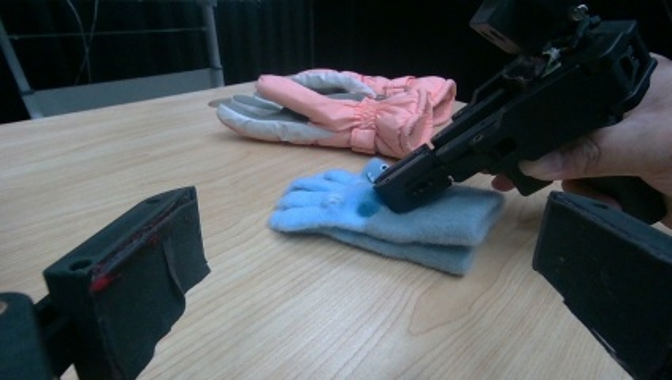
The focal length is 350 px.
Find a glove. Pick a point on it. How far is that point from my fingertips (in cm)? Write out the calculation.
Where the fingertips would meet: at (365, 213), depth ~ 11.4 cm
Glove: at (330, 205), depth ~ 21.2 cm
Forward = object depth - fingertip depth = 21.2 - 11.4 = 9.8 cm
Right of the fingertips ~ -1.3 cm
Down from the fingertips ~ 0.1 cm
Total distance = sqrt(forward**2 + right**2 + down**2) = sqrt(9.8**2 + (-1.3)**2 + 0.1**2) = 9.9 cm
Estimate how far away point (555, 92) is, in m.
0.14
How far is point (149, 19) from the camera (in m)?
1.80
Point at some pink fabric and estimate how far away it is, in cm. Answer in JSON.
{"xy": [384, 127], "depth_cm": 29.4}
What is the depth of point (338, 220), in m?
0.20
